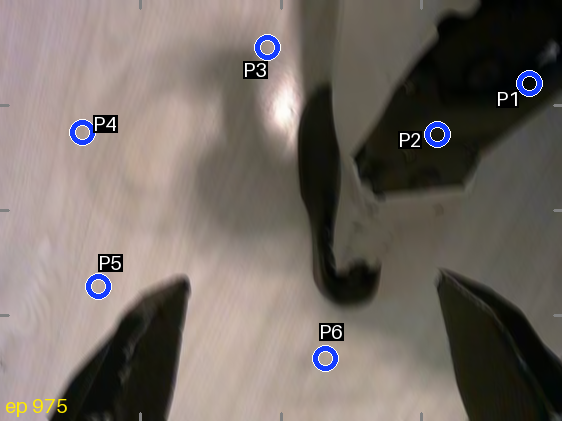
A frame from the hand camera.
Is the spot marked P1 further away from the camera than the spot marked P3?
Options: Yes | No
No

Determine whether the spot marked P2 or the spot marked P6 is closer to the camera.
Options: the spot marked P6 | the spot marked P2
the spot marked P2

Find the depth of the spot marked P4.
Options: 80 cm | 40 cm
40 cm

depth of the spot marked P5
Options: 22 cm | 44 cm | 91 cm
44 cm

